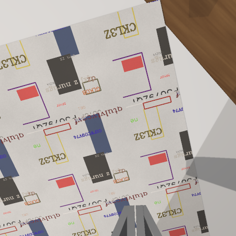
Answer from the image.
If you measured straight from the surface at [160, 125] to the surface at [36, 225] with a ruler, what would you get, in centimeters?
13.1 centimeters
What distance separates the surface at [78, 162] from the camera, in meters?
0.188 meters
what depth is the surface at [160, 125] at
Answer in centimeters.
17.7 centimeters
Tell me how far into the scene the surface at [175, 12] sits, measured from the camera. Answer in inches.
6.0 inches
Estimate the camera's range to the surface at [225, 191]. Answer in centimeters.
19.5 centimeters
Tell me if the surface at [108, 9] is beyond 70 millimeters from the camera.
Yes
